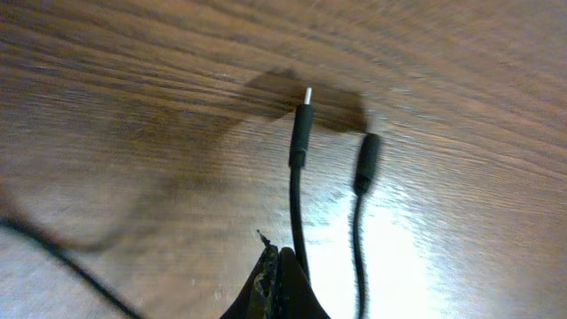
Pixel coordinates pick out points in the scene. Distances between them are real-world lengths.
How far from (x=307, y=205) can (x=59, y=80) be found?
0.304ft

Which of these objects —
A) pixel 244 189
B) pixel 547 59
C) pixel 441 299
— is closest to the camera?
pixel 244 189

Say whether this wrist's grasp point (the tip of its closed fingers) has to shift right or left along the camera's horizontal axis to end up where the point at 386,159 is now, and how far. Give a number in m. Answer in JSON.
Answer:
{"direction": "right", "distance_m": 0.045}

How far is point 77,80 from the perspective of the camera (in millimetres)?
81

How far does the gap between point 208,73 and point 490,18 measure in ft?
0.37

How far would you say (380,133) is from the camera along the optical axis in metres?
0.12

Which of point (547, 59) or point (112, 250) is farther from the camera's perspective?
point (547, 59)

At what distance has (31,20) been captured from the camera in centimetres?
7.4

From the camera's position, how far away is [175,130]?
0.09 metres

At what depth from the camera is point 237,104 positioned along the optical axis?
0.317 ft

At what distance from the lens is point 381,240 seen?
0.14 meters

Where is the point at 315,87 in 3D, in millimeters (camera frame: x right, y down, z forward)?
(11, -26, 102)

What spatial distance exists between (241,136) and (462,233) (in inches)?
5.30

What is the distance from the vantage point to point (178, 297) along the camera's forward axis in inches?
4.65

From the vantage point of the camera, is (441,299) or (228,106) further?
(441,299)

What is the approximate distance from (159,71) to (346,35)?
6.3 cm

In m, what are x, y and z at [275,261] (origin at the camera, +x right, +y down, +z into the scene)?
(-0.002, 0.029, 0.081)

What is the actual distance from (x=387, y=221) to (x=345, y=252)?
0.03 m

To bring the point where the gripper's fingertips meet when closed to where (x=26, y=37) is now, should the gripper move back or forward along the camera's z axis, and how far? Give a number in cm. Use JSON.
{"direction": "back", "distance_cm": 2.1}

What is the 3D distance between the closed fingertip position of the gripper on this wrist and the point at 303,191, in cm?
3.1

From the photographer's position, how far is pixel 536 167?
154 mm

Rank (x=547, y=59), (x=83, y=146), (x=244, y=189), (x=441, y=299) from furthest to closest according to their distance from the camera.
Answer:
(x=441, y=299)
(x=547, y=59)
(x=244, y=189)
(x=83, y=146)

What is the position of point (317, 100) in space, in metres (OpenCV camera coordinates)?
(0.012, -0.022, 0.104)

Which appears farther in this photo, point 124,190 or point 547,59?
point 547,59

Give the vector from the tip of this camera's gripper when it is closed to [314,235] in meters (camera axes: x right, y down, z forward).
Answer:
(0.015, -0.001, 0.031)

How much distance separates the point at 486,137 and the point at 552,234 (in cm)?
10.7

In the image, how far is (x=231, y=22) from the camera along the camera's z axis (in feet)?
0.29
